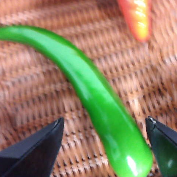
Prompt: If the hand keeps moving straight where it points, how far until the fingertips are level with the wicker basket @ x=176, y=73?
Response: 1.1 centimetres

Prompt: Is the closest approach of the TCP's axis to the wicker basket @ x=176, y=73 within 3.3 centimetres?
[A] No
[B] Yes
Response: A

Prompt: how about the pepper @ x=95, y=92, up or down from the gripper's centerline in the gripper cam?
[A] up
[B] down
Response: A

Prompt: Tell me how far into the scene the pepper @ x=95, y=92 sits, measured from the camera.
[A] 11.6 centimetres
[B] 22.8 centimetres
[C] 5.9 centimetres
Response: A

